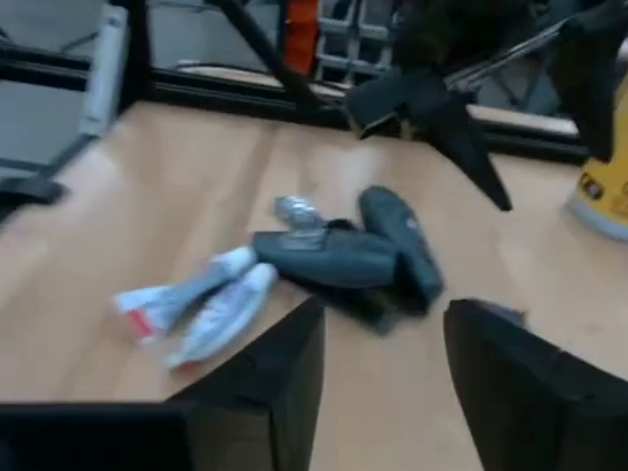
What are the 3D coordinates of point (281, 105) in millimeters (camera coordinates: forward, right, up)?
(577, -41, 170)

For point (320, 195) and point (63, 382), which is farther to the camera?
point (320, 195)

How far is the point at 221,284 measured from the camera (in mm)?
308

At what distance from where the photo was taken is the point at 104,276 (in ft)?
1.06

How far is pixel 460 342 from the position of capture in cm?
9.2

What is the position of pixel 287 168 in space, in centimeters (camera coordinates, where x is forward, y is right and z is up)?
(48.2, -2.9, 7.3)

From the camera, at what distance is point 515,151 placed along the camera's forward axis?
58.8 cm

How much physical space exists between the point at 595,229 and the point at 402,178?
21.8 cm

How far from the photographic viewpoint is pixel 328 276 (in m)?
0.32

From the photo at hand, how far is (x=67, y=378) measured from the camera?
0.838 ft

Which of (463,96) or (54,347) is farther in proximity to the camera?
(54,347)

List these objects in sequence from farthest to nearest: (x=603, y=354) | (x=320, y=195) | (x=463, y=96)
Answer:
(x=320, y=195)
(x=603, y=354)
(x=463, y=96)

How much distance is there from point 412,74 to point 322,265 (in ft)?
0.49

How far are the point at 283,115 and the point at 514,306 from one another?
37.8cm

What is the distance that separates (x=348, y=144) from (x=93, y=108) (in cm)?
29.4

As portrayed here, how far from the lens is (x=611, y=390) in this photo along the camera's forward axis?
0.190ft

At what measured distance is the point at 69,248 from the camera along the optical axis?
0.34 meters

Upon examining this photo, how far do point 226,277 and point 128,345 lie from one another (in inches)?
2.92

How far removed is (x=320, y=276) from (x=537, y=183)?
0.36 metres

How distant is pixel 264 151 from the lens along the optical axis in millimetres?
511

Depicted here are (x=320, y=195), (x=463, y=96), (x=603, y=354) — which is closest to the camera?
(x=463, y=96)

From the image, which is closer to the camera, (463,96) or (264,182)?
(463,96)

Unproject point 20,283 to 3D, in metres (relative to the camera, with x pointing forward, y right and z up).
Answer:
(0.308, -0.200, -0.033)
